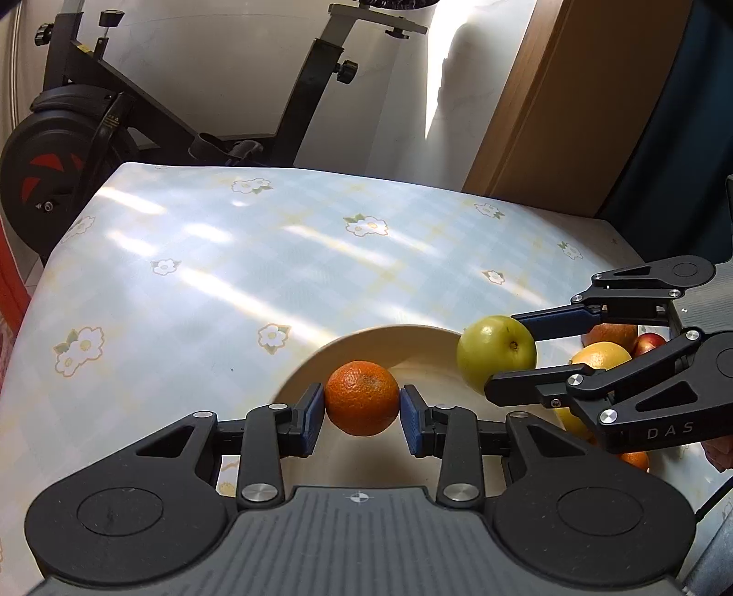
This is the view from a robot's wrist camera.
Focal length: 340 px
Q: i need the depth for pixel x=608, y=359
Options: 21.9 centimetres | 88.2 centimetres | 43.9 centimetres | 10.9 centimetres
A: 21.9 centimetres
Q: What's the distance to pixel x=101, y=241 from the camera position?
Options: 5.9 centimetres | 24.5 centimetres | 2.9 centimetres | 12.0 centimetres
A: 24.5 centimetres
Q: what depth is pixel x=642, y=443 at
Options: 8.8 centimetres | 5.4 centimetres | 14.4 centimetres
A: 8.8 centimetres
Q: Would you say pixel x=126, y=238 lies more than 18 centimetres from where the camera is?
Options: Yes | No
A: Yes
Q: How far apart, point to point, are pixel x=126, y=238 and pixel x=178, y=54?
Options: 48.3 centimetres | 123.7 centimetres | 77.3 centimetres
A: 77.3 centimetres
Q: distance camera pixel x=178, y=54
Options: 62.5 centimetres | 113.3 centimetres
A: 62.5 centimetres
